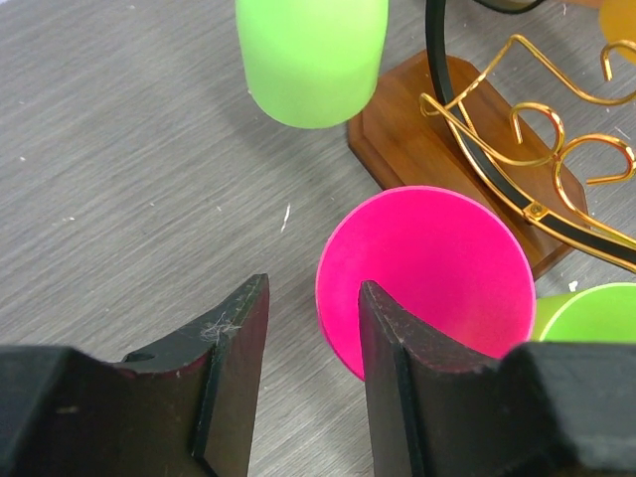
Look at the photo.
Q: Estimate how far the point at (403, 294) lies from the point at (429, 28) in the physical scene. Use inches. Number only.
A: 7.7
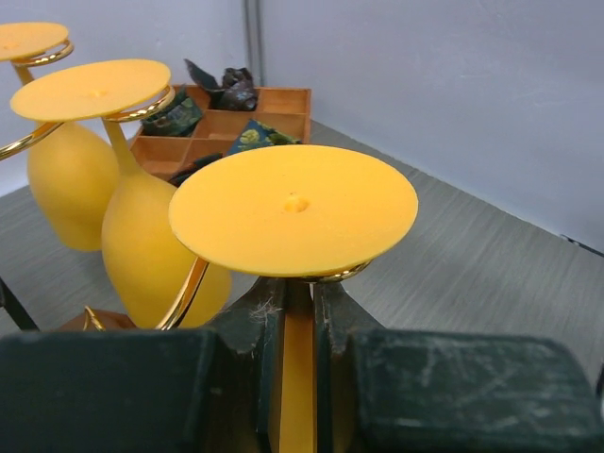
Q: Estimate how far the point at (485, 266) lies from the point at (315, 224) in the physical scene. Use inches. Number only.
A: 15.9
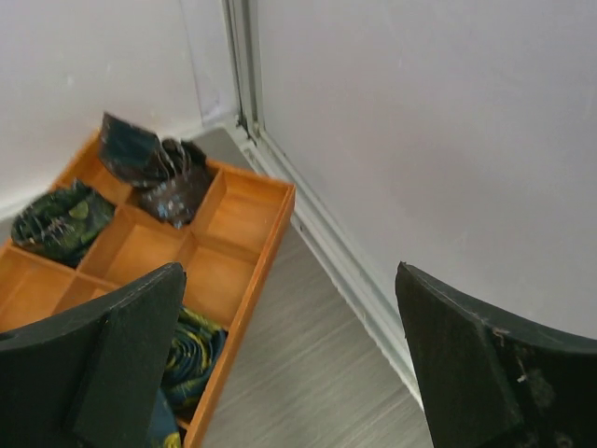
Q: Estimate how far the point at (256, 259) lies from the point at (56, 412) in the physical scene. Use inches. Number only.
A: 12.6
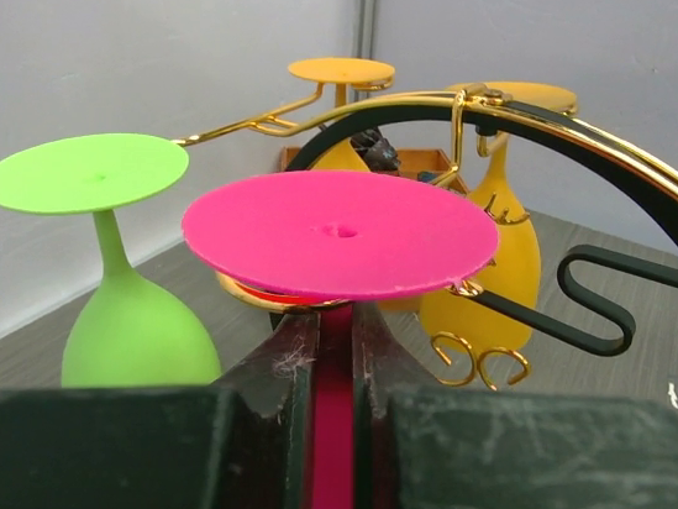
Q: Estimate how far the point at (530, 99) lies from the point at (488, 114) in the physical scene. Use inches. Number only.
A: 4.1
